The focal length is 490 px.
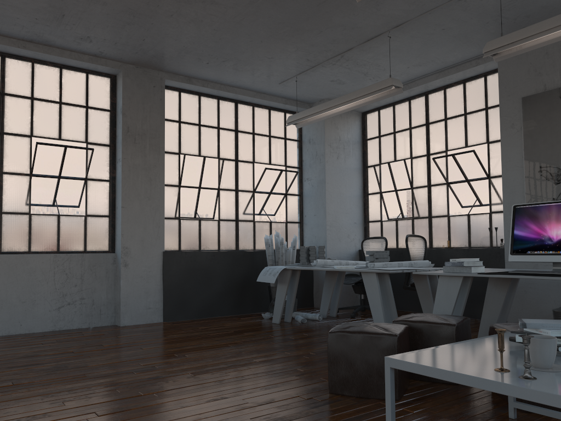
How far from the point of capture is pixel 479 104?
251 inches

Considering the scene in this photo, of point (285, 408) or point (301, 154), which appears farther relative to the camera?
point (301, 154)

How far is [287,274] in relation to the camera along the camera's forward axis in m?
5.84

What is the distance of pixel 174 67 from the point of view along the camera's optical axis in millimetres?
6231

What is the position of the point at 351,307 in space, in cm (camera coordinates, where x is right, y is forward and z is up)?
(99, 675, -116)

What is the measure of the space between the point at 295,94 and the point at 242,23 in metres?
2.39

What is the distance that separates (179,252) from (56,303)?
158 centimetres

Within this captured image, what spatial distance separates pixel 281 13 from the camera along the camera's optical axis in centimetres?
486

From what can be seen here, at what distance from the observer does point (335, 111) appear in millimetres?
6030

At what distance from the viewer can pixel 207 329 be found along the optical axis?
18.4 ft

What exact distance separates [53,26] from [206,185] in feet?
9.01

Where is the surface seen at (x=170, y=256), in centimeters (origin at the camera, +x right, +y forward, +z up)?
(-143, 630, -42)

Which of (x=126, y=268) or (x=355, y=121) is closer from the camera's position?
(x=126, y=268)

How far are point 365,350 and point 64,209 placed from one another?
14028mm

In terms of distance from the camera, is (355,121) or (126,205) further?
(355,121)

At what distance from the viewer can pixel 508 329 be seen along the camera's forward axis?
9.23 ft

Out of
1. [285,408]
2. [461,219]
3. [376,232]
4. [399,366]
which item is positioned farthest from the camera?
[376,232]

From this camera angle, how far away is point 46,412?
8.92ft

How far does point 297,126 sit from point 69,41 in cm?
295

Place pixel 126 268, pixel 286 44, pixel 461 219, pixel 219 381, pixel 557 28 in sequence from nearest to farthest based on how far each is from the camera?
pixel 219 381
pixel 557 28
pixel 286 44
pixel 126 268
pixel 461 219

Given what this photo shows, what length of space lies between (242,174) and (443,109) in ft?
9.95

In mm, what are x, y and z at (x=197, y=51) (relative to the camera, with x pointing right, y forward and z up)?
(-985, 5761, 2042)

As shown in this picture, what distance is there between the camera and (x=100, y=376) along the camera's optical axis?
11.5ft
